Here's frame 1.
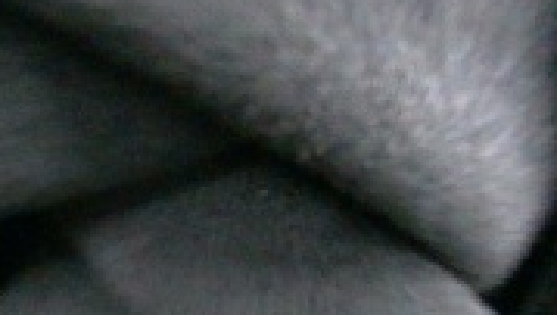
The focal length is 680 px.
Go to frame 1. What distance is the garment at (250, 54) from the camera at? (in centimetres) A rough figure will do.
approximately 7 centimetres

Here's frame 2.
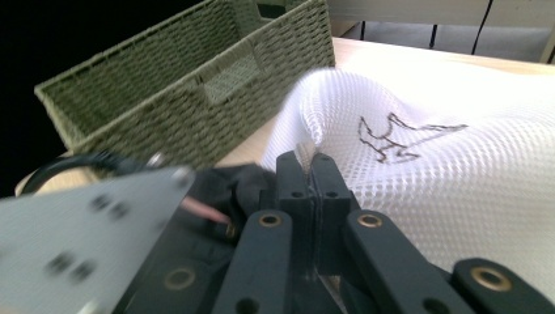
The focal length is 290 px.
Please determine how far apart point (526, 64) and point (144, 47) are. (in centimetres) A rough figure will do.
approximately 57 centimetres

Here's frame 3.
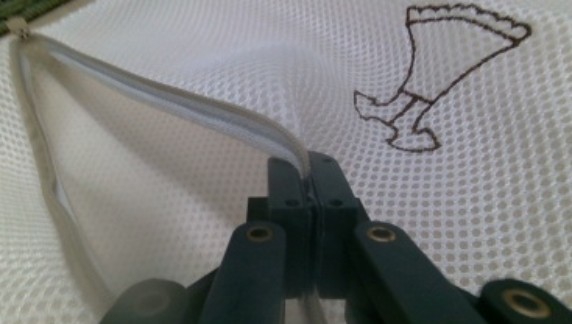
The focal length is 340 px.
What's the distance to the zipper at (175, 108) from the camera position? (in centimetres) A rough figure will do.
approximately 14 centimetres

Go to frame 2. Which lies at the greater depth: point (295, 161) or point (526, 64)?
point (526, 64)

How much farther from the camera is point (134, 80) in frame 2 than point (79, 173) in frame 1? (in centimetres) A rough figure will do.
43 centimetres

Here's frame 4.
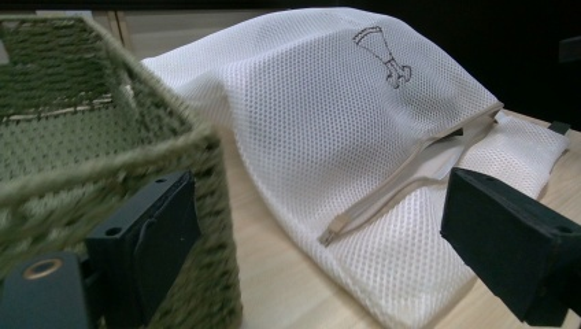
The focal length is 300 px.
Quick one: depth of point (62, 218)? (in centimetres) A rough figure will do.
approximately 9 centimetres

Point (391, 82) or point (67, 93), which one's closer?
point (391, 82)

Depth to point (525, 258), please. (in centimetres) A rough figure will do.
approximately 7 centimetres

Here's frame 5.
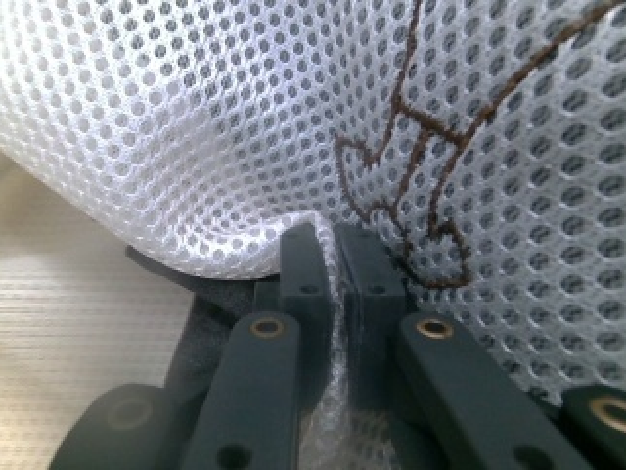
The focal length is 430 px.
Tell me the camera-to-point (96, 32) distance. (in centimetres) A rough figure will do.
approximately 12 centimetres

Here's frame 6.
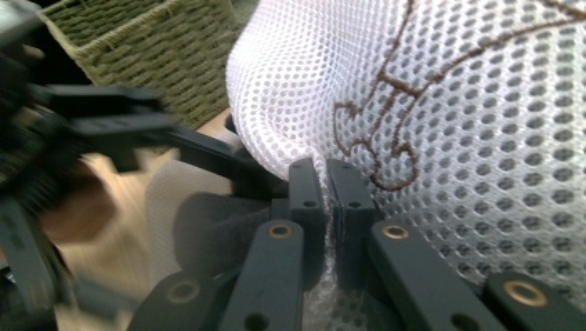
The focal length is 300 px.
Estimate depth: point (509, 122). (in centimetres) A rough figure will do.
approximately 7 centimetres

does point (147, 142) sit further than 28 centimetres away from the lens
no

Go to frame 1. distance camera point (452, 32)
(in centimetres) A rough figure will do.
approximately 8 centimetres

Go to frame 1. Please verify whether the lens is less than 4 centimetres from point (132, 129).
no

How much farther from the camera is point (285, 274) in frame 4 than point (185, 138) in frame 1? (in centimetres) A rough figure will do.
12 centimetres

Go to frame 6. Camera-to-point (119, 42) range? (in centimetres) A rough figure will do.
approximately 25 centimetres

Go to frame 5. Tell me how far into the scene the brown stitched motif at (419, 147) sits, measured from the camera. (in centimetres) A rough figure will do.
approximately 11 centimetres

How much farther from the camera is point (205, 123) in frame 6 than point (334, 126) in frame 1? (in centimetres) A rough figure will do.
26 centimetres

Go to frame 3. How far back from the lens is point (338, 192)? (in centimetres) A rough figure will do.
approximately 8 centimetres

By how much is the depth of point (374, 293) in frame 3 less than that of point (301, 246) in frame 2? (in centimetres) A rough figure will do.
2 centimetres

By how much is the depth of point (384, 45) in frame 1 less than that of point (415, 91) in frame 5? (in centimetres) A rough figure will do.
3 centimetres

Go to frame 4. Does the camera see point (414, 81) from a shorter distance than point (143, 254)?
no

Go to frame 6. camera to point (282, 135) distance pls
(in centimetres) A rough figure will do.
approximately 12 centimetres

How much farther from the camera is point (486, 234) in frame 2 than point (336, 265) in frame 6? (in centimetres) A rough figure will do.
5 centimetres

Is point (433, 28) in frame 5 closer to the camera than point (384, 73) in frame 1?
no

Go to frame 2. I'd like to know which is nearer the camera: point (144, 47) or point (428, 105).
point (428, 105)

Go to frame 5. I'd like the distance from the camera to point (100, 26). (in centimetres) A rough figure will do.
approximately 12 centimetres

